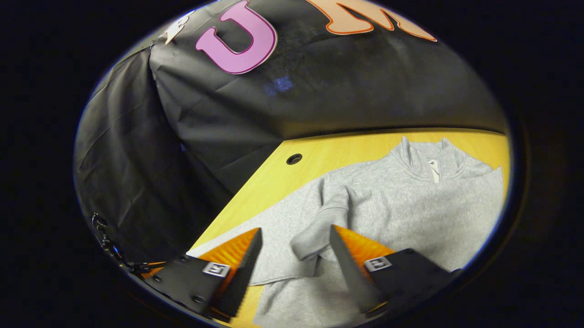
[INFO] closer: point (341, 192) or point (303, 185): point (341, 192)
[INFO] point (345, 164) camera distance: 0.325m
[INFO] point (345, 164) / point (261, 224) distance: 0.240m
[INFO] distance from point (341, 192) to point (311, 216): 0.077m
